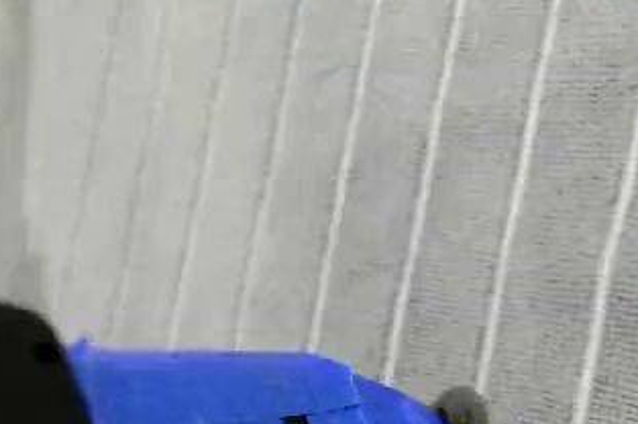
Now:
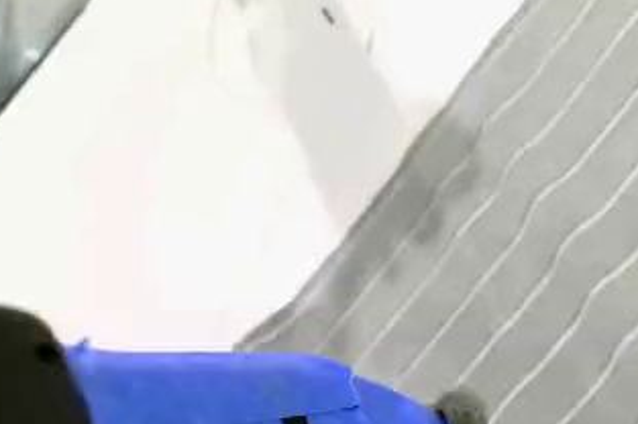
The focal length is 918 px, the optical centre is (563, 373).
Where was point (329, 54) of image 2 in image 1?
out of view
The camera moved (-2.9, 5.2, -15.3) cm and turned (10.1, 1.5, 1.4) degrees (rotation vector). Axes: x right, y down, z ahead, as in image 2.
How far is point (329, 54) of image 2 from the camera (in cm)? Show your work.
Match in image 1: out of view, so can't triangulate
Estimated depth ~ 43.3 cm
